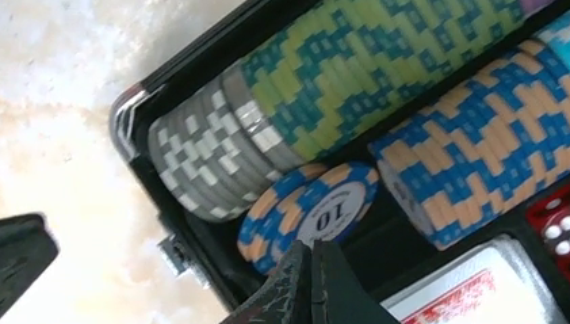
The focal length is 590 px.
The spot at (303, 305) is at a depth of 10 centimetres.
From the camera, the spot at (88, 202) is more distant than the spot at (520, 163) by 8 centimetres.
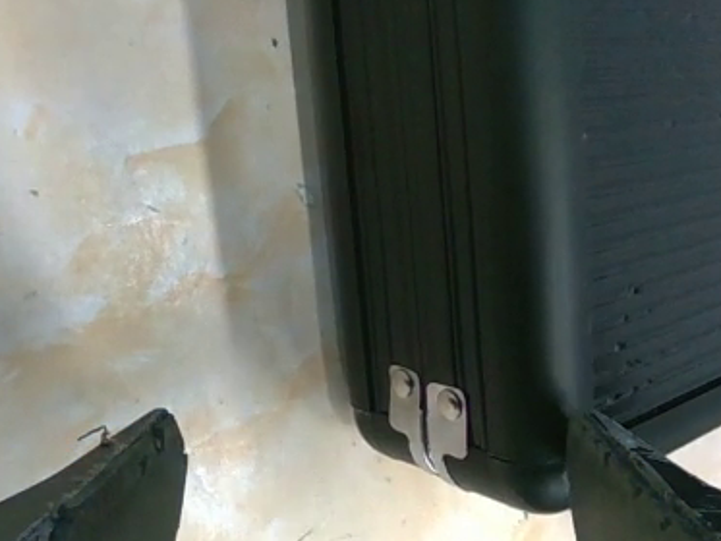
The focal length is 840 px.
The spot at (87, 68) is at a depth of 16 centimetres.
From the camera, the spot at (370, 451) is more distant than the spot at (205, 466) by 3 centimetres.
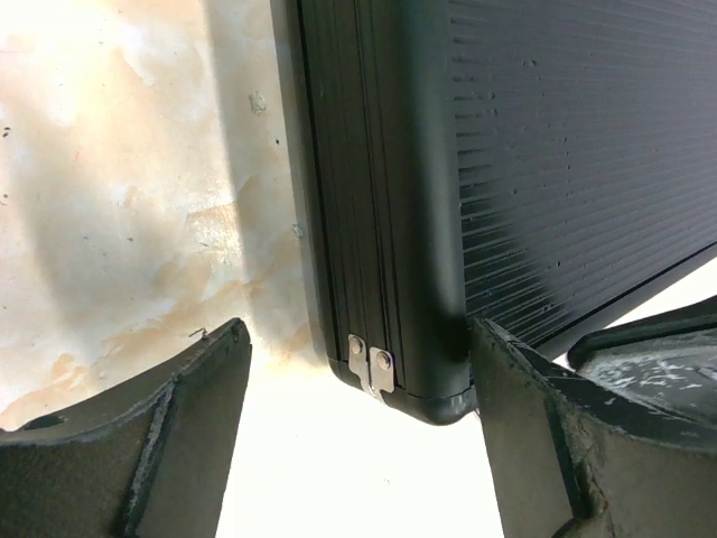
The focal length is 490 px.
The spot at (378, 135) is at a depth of 14 centimetres.
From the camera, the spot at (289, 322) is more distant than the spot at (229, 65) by 3 centimetres.
